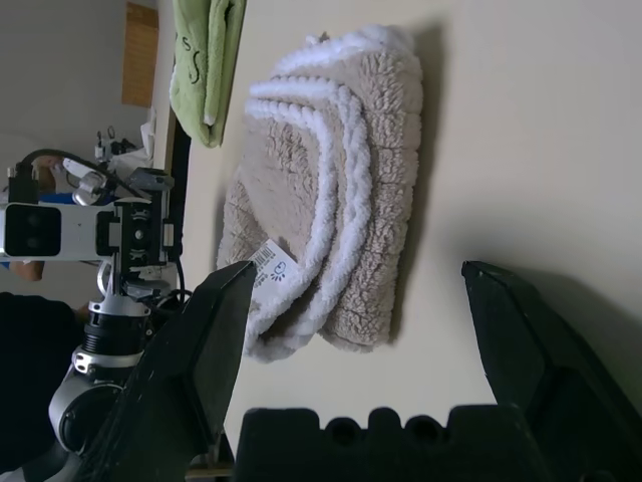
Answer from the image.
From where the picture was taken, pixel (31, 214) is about 0.314 m away.
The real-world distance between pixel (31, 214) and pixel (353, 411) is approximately 0.297 m.
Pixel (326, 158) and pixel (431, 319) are 0.073 m apart.
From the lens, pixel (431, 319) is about 0.139 m away.
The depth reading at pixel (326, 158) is 0.156 m.
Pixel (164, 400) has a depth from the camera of 0.073 m.
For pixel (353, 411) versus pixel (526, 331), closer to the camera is pixel (526, 331).
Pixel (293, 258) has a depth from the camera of 0.180 m.
